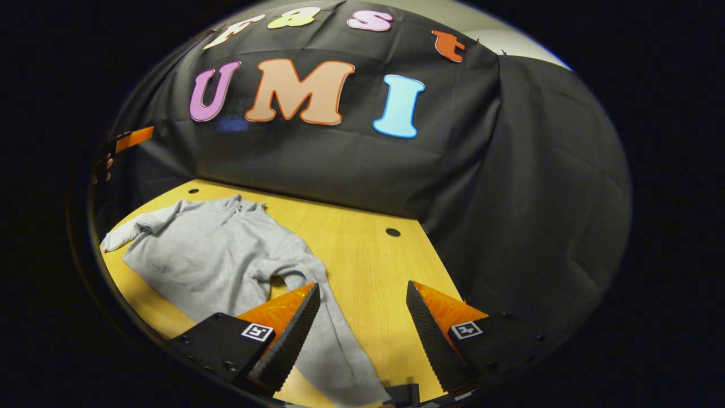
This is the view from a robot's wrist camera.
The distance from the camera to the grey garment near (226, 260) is 308 millimeters.
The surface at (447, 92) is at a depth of 537 millimeters.
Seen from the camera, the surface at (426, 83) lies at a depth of 524 millimeters.
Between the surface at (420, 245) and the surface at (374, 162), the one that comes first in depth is the surface at (420, 245).
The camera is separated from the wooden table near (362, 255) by 477 millimeters.
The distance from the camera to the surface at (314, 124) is 592 millimeters.
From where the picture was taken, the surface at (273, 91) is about 489 millimeters away.
